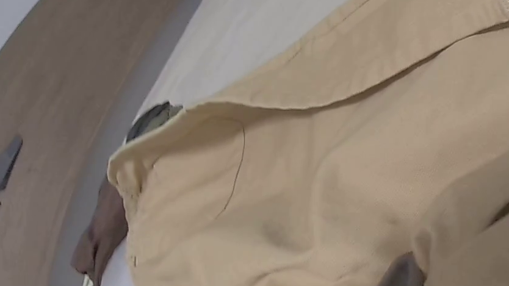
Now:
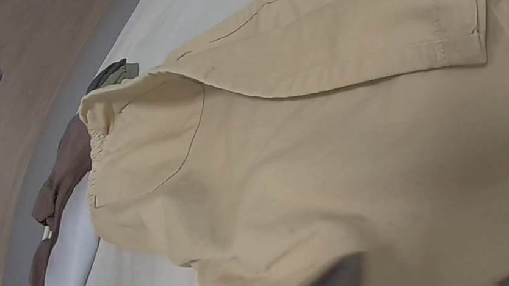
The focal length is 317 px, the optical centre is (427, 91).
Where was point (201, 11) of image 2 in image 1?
[250, 56]
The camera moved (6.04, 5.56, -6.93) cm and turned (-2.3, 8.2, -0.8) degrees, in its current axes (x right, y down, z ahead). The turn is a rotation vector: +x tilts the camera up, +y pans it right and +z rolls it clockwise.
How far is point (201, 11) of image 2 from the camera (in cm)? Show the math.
Match in image 1: (250, 56)
Lens distortion: too large to triangulate
Estimated depth: about 39.7 cm
